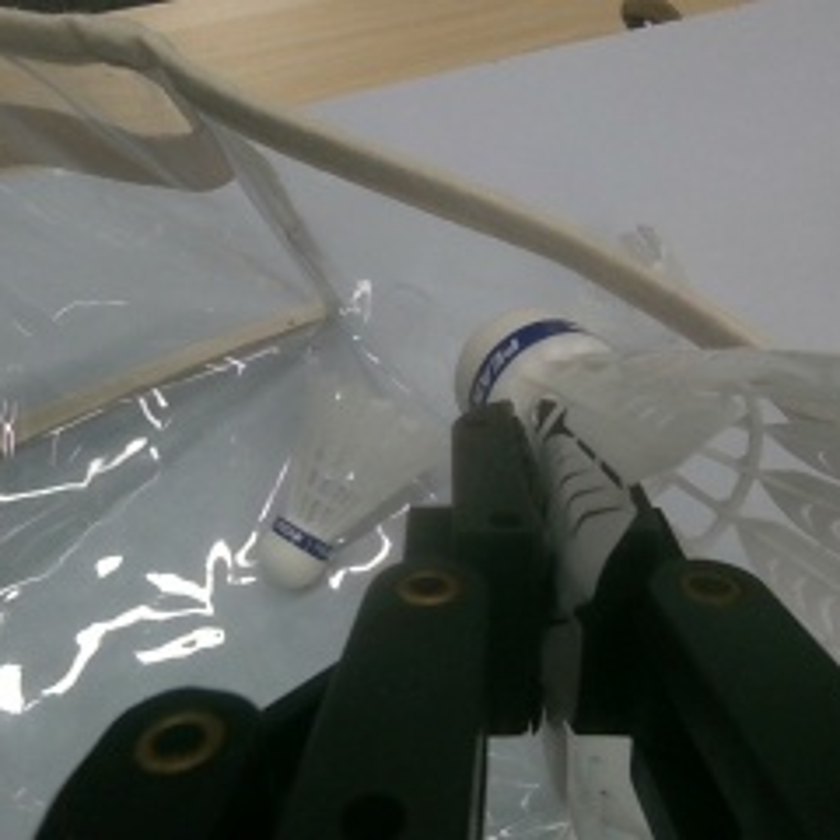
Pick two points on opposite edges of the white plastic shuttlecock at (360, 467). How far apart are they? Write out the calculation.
True span ≈ 8.1 cm
Edges: (320, 576), (386, 399)
Span in the image = √((386 - 320)² + (576 - 399)²) = 189 px
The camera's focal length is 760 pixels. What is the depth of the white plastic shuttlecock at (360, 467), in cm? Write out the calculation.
Distance = focal length × true span / span in the image = 760 × 8.1 / 189 = 32.6 cm
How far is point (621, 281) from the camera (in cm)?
12.8
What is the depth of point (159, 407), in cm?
31.3
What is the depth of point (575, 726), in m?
0.078
